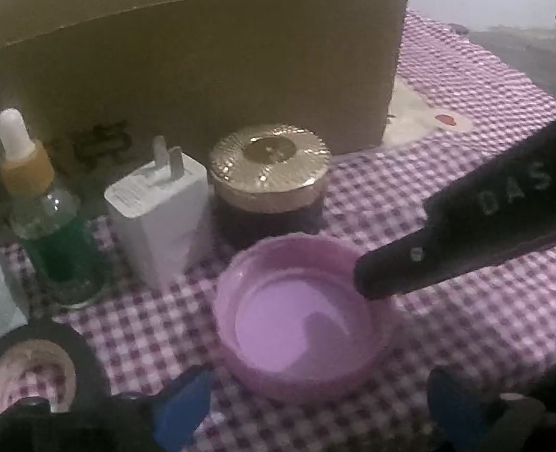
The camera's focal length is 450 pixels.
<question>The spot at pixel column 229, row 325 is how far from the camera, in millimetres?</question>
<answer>180 millimetres</answer>
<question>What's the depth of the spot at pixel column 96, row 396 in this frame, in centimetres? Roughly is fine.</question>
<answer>16 centimetres</answer>
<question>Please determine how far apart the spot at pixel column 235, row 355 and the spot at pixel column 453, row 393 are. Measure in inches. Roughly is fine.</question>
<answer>3 inches</answer>
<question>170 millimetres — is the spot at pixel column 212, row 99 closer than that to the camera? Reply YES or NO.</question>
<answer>NO</answer>
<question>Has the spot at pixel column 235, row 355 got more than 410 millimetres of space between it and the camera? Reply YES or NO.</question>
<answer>NO</answer>
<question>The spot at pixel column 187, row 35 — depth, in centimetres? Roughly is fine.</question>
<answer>21 centimetres</answer>
